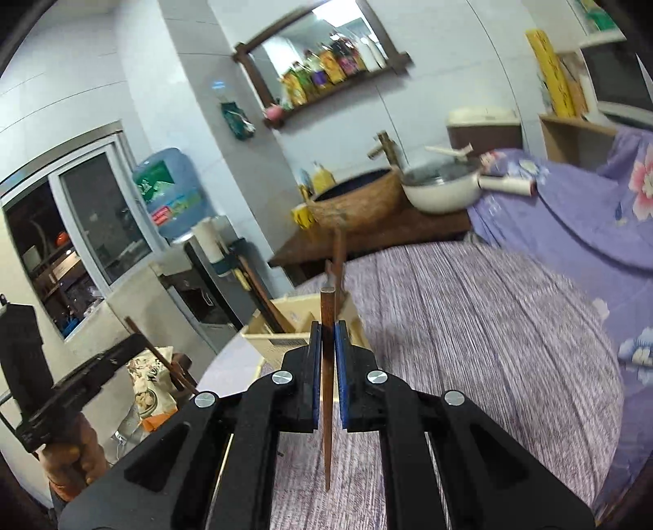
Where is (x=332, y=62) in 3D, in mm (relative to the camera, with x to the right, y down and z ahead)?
(26, -851, 818)

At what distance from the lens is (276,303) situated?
0.35 m

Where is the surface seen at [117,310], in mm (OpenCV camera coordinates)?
(-952, 215, 838)

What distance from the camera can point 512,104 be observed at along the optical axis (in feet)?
2.24

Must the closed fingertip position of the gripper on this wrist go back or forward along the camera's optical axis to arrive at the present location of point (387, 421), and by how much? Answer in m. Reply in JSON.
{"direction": "back", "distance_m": 0.070}

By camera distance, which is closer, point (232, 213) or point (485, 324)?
point (485, 324)

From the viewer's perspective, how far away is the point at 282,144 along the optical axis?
3.999 ft

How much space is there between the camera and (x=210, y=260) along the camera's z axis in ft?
3.10

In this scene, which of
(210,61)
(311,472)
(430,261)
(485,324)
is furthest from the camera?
(210,61)

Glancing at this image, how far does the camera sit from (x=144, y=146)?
1.01 m

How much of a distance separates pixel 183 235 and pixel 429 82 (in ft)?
4.14

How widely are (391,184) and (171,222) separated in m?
0.90

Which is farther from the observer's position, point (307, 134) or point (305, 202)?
point (305, 202)

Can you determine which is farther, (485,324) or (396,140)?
(396,140)

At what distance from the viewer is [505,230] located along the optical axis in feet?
1.83

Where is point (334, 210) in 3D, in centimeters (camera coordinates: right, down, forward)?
(2.8, -17.7, 83.5)

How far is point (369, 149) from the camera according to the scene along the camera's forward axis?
1076 mm

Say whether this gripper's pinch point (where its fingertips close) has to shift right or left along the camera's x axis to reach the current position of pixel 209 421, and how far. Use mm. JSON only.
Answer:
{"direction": "left", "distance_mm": 34}

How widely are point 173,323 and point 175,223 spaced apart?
51.4cm

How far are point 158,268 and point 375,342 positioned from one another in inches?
44.25

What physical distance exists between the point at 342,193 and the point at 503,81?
926 millimetres

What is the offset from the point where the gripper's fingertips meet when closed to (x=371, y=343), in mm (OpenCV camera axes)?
(76, 101, 283)

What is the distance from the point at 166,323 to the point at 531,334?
1362 millimetres

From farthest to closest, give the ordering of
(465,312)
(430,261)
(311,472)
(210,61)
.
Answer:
1. (210,61)
2. (430,261)
3. (465,312)
4. (311,472)

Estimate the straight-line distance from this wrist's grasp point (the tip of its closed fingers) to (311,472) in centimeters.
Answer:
25.8

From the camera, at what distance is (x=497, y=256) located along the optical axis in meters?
0.43

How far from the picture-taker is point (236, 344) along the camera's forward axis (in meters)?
0.57
